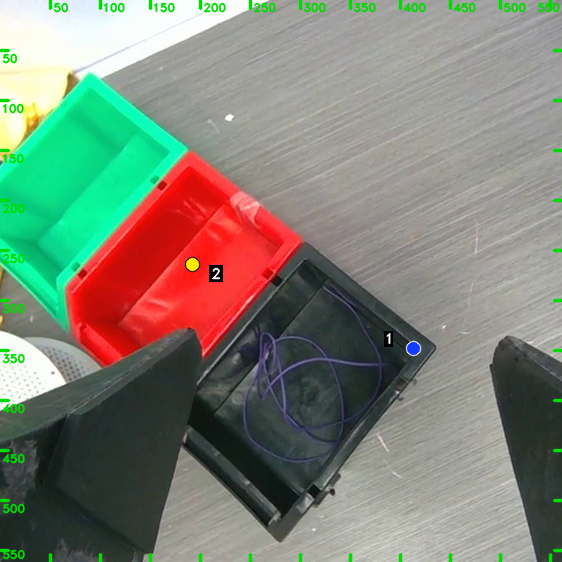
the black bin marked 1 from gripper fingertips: 20 centimetres
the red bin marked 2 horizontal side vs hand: left
